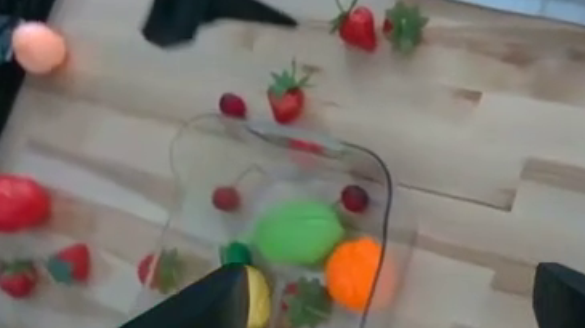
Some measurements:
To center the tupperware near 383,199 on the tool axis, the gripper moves 1 cm to the right and 9 cm down.
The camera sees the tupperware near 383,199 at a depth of 41 cm.
